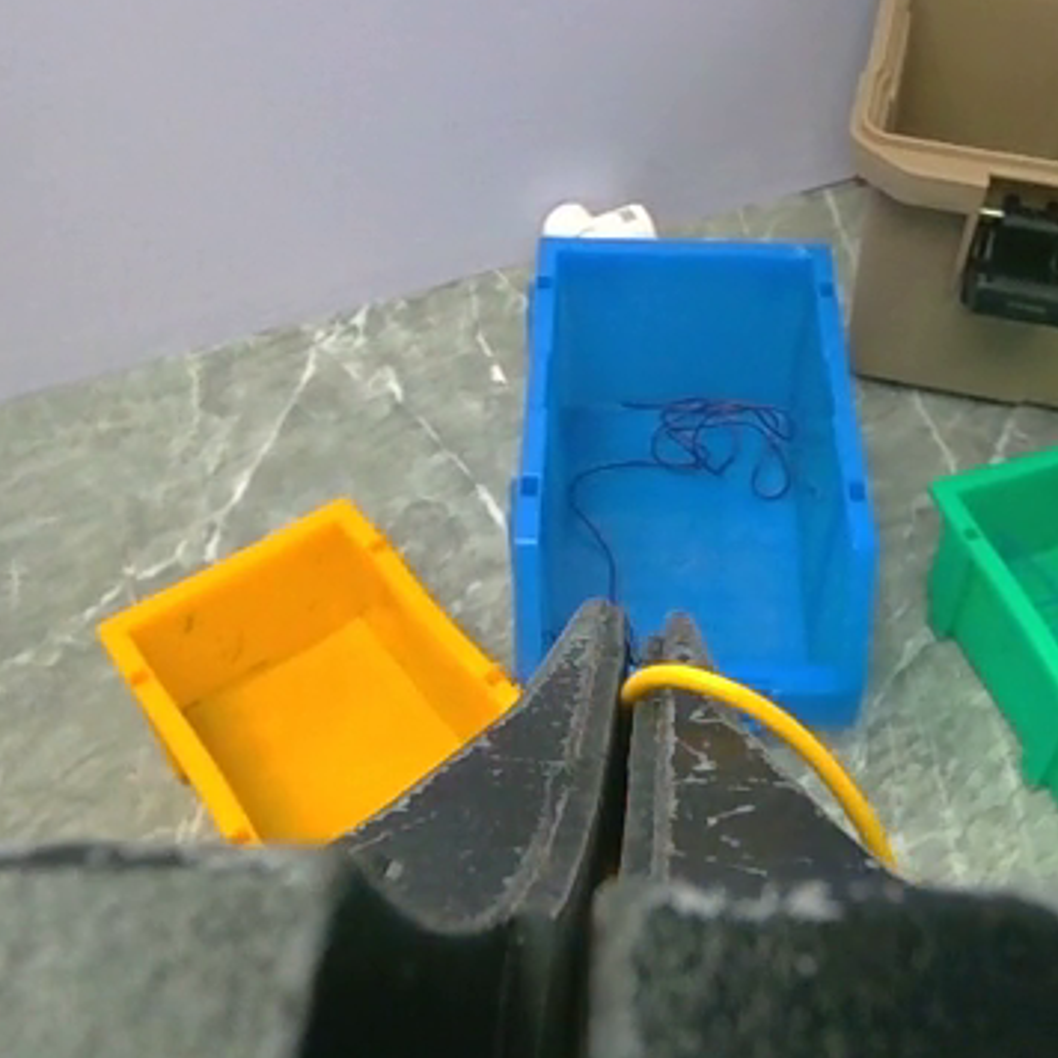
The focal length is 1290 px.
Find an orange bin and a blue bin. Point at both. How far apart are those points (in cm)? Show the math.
Orange bin: at (310, 682), depth ≈ 60.5 cm
Blue bin: at (687, 497), depth ≈ 69.3 cm
Offset in the image plane ≈ 19.7 cm
Depth offset = 69.3 − 60.5 = 8.8 cm
Straight-line distance = √(offset in the image plane² + depth offset²) = √(19.7² + 8.8²) = 21.6 cm
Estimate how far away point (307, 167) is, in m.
0.717
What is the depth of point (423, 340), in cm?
77.0
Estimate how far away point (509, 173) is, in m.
0.781
